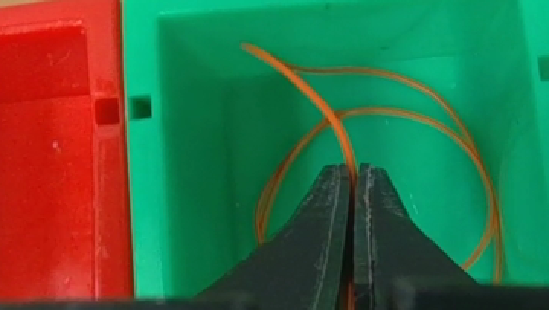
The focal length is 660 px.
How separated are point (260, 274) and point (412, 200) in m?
0.164

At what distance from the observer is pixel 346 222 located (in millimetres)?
109

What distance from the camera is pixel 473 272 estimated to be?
0.236 metres

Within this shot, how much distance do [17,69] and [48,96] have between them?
4.2 centimetres

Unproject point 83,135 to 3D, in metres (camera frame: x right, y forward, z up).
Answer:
(-0.074, 0.269, 0.008)

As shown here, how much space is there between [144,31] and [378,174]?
86 millimetres

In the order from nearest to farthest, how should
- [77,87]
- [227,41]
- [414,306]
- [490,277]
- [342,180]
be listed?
[414,306] < [342,180] < [227,41] < [490,277] < [77,87]

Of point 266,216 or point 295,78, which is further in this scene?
point 266,216

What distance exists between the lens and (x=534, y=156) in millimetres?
172

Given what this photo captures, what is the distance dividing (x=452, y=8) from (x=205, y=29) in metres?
0.074

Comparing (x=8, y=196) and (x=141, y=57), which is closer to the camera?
(x=141, y=57)

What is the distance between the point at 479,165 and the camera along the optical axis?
23.6 centimetres

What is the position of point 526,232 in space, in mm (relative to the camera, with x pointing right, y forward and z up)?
(77, 193, -24)

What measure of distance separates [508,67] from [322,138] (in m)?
0.083

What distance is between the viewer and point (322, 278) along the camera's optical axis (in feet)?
0.282

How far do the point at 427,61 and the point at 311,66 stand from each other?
0.150ft

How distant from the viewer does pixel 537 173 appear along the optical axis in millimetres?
172

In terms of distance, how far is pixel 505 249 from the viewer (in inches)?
8.99

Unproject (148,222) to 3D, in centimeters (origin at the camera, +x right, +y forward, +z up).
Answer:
(-3.2, 17.9, -1.7)

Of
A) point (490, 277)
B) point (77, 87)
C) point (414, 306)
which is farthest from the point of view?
point (77, 87)

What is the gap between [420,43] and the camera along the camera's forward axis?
0.225 meters

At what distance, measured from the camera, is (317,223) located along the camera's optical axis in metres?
0.108

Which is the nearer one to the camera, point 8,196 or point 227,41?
point 227,41
